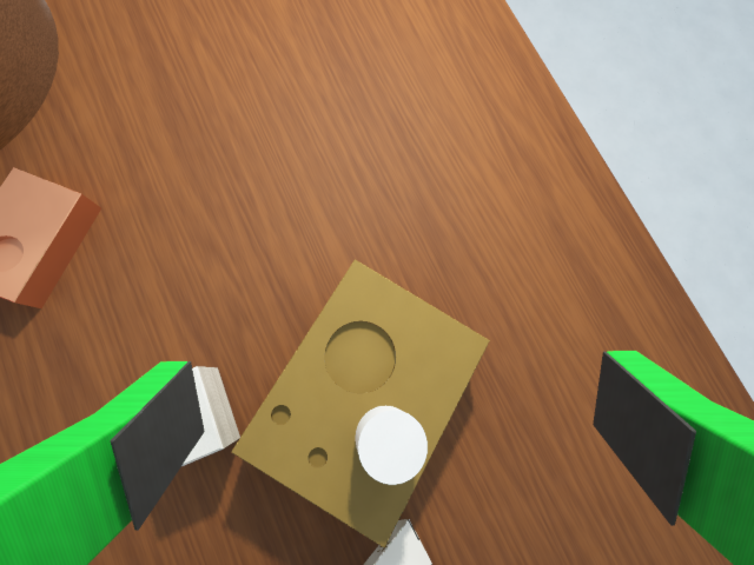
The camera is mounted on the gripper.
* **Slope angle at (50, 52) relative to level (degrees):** 81
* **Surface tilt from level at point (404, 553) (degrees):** 44
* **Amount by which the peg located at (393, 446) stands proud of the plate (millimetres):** 31
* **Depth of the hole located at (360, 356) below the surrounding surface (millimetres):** 4
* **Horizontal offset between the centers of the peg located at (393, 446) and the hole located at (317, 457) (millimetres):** 39
